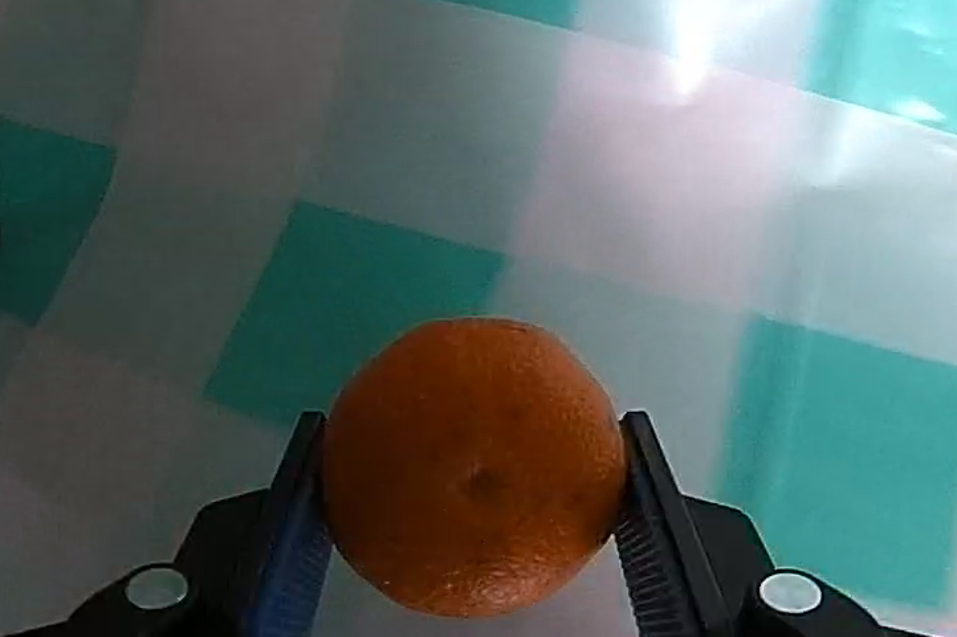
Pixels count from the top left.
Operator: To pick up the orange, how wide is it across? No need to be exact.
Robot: I'd put it at 4 centimetres.
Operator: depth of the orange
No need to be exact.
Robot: Roughly 10 centimetres.
